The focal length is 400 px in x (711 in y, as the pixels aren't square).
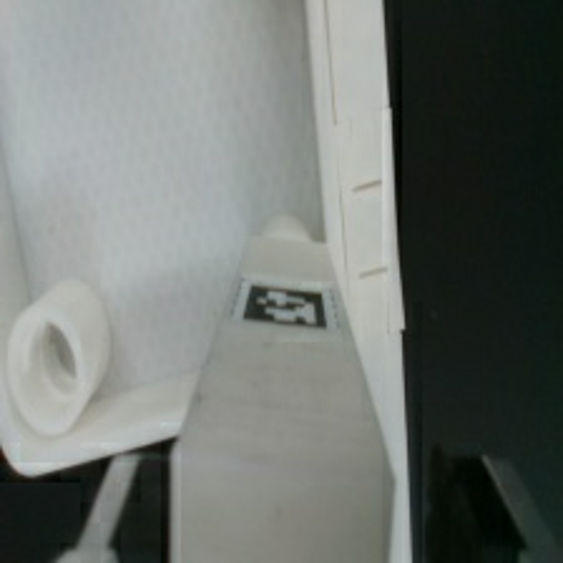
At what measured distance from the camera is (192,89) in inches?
6.95

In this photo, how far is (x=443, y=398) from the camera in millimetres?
200

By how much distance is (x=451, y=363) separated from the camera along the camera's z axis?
19.7cm

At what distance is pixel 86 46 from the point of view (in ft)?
0.570

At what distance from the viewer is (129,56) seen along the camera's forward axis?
0.572ft

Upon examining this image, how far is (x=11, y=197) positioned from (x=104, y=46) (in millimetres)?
60

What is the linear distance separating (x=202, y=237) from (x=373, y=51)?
8.9cm

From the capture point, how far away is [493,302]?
0.193 m

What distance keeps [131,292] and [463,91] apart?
6.37 inches

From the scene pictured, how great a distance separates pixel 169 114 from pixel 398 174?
4.14 inches

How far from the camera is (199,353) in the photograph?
19.3 centimetres

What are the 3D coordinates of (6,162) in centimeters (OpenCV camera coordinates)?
(-12.7, -3.0, 18.1)

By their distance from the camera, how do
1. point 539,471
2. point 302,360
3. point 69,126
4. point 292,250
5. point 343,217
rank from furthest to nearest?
point 539,471, point 69,126, point 343,217, point 292,250, point 302,360

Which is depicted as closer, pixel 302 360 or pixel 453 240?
pixel 302 360

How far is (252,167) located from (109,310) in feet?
0.260

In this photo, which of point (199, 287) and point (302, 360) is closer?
point (302, 360)

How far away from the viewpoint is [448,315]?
0.194 metres

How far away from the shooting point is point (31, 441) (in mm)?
173

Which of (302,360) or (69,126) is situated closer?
(302,360)

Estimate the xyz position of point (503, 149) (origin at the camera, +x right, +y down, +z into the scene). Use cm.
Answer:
(10.0, -3.3, 18.3)

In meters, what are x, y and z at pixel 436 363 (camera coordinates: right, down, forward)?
(0.075, 0.024, 0.197)

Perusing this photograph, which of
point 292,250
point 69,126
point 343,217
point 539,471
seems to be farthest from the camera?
point 539,471

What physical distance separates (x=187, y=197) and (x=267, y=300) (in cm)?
9.8
